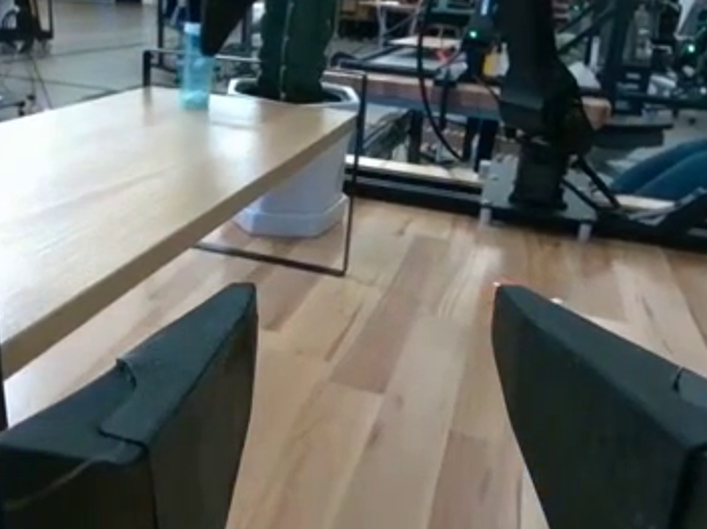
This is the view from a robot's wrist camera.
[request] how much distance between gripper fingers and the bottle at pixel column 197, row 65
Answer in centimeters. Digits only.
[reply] 41.7
